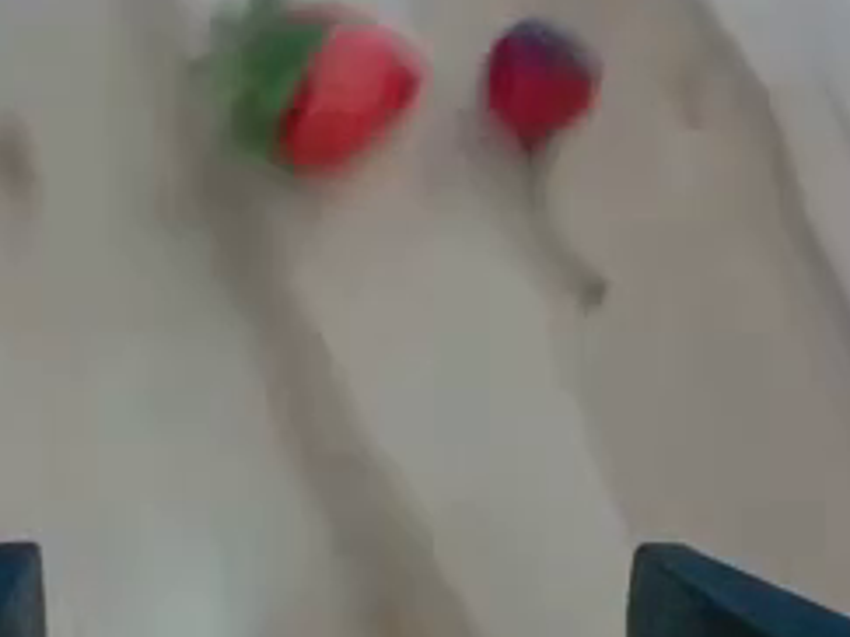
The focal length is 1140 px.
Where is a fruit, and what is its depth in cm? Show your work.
Pixel: (540, 75)
Opposite edges: (504, 35), (572, 123)
Apparent size = sqrt((572 - 504)^2 + (123 - 35)^2) = 111 px
Real size ≈ 2.2 cm
Distance = focal length * real size / apparent size = 1140 * 2.2 / 111 = 22.6 cm
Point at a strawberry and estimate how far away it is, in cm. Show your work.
Pixel: (316, 71)
Opposite edges: (268, 160), (340, 9)
Apparent size = sqrt((340 - 268)^2 + (160 - 9)^2) = 167 px
Real size ≈ 3.2 cm
Distance = focal length * real size / apparent size = 1140 * 3.2 / 167 = 21.8 cm
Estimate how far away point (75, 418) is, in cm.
24.1
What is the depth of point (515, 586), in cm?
22.1
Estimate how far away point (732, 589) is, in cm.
9.7
